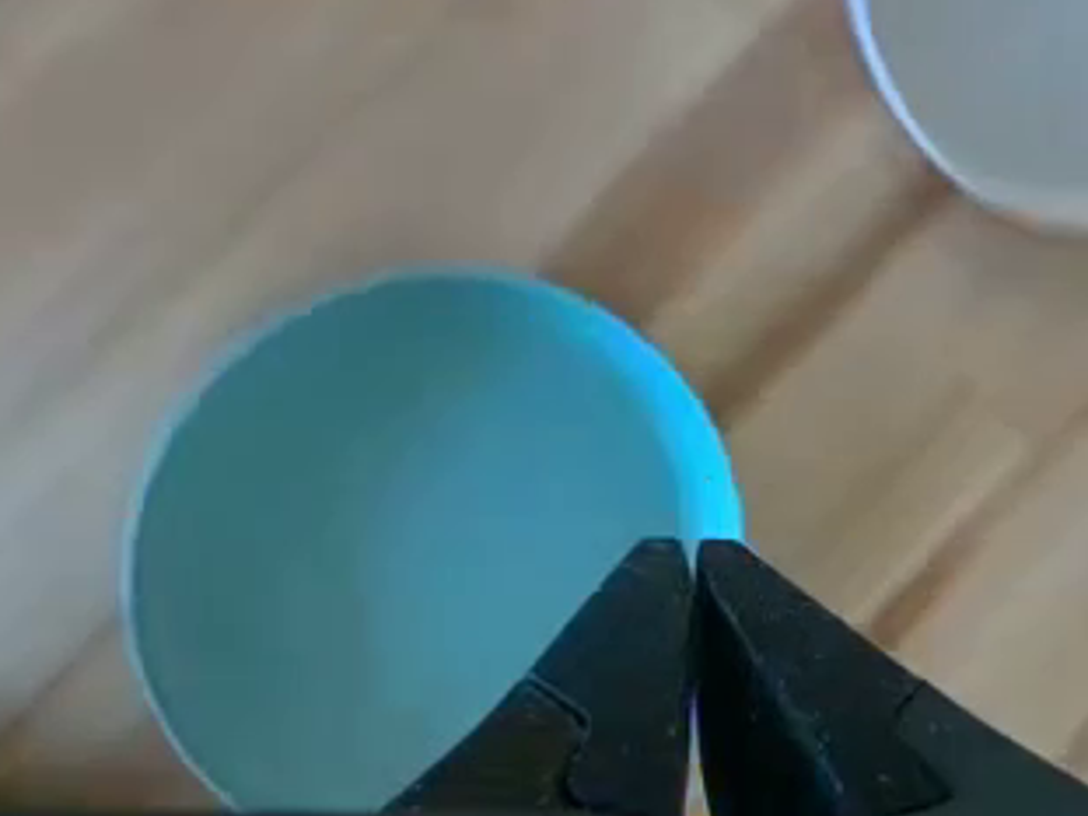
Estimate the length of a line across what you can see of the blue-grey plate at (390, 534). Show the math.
Physical size ≈ 17.8 cm
Edges: (151, 695), (636, 332)
Apparent size = sqrt((636 - 151)^2 + (695 - 332)^2) = 606 px
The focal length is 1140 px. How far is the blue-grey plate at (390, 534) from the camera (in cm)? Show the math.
Distance from the camera = focal length * physical size / apparent size = 1140 * 17.8 / 606 = 33.5 cm
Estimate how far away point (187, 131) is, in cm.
32.6
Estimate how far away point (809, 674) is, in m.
0.076
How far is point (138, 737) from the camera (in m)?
0.345
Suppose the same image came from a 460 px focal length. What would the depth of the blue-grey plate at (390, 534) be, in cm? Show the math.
Distance from the camera = focal length * physical size / apparent size = 460 * 17.8 / 606 = 13.5 cm
